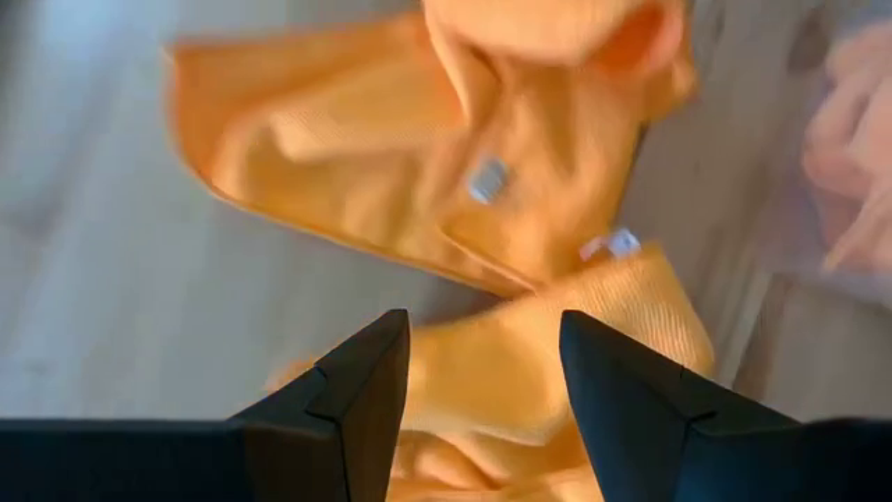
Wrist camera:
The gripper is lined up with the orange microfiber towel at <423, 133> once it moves 2.5 cm to the left and 3.5 cm up.
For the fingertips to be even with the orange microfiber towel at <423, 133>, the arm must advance 14.8 cm.
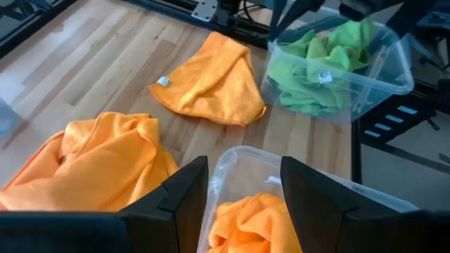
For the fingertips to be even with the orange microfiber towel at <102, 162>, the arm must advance 19.6 cm.
